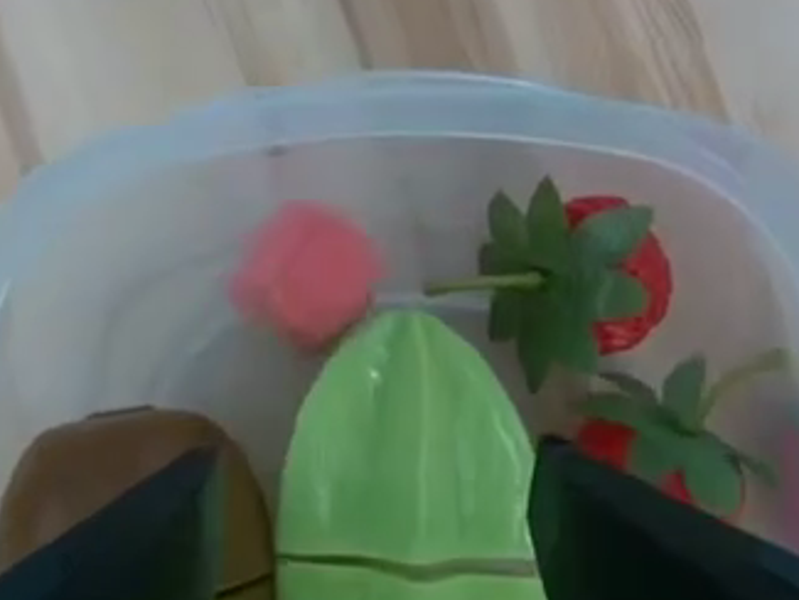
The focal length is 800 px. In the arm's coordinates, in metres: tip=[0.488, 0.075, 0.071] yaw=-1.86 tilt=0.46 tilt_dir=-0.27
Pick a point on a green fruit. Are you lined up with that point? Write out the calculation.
Green fruit: pixel (411, 593)
Where the gripper would land: (357, 469)
Error right in the image ≈ 0.009 m
Error up in the image ≈ -0.020 m
Image right, in the arm's axes = (cos(yaw), sin(yaw)) = (cos(-1.86), sin(-1.86)) = (-0.285, -0.958)
Image up, in the arm's axes = (-sin(yaw), cos(yaw)) = (0.958, -0.285)
Move = error right × image right + error up × image up = 0.009 × (-0.285, -0.958) + (-0.020) × (0.958, -0.285) = (-0.022, -0.003) m
Target = tip + move = (0.488, 0.075) + (-0.022, -0.003) = (0.466, 0.072) m
Length of the move = √((-0.022)² + (-0.003)²) = 0.022 m
Lined up (within 0.02 m)? 0.022 ≥ 0.02, so no
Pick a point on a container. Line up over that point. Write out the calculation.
Container: pixel (94, 328)
Where the gripper would land: (357, 469)
Error right in the image ≈ -0.056 m
Error up in the image ≈ 0.029 m
Image right, in the arm's axes = (cos(yaw), sin(yaw)) = (cos(-1.86), sin(-1.86)) = (-0.285, -0.958)
Image up, in the arm's axes = (-sin(yaw), cos(yaw)) = (0.958, -0.285)
Move = error right × image right + error up × image up = -0.056 × (-0.285, -0.958) + 0.029 × (0.958, -0.285) = (0.044, 0.045) m
Target = tip + move = (0.488, 0.075) + (0.044, 0.045) = (0.532, 0.120) m
Length of the move = √(0.044² + 0.045²) = 0.063 m
Lined up already (within 0.02 m)? 0.063 ≥ 0.02, so no
